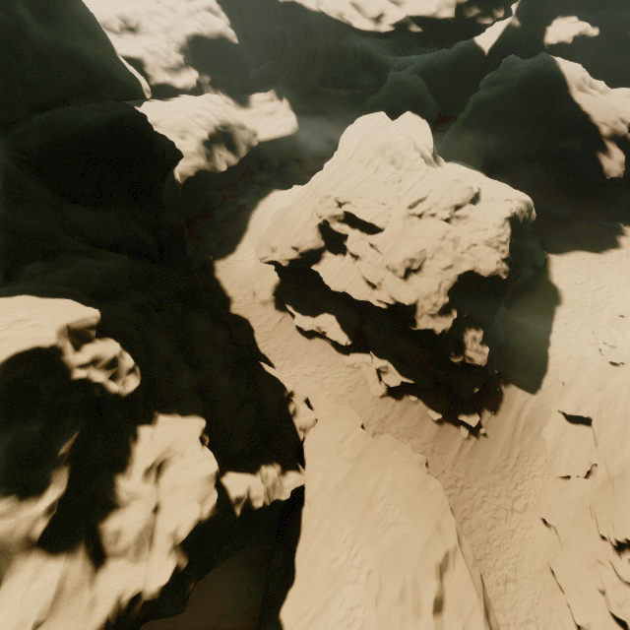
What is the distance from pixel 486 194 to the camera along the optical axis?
1948 cm

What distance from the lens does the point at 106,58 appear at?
60.2 feet

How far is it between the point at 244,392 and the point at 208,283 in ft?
44.2

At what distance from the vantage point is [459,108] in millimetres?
48312

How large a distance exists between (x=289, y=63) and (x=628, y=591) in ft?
154

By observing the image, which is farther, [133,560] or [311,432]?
[311,432]

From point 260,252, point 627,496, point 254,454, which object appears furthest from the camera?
point 260,252

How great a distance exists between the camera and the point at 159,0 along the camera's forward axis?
31.2 meters

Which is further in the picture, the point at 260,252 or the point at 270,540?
the point at 260,252

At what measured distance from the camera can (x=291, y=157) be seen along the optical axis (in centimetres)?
3491

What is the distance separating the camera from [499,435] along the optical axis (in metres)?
16.5

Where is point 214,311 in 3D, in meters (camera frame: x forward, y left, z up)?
(15.16, 4.85, 0.17)

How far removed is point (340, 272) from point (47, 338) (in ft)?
46.7

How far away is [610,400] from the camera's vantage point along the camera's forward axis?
50.4 ft

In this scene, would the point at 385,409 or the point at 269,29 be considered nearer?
the point at 385,409

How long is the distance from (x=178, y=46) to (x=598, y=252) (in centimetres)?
4114

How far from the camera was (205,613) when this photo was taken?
40.3ft

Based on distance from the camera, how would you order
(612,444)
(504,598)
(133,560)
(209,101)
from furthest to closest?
1. (209,101)
2. (612,444)
3. (504,598)
4. (133,560)

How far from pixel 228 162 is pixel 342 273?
57.7ft

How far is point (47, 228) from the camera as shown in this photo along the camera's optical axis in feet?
38.3

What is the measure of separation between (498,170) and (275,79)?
26.5m

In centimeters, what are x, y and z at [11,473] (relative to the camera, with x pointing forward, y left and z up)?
(603, 581, -304)

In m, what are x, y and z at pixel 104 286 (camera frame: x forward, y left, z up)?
(11.12, 7.42, 0.99)
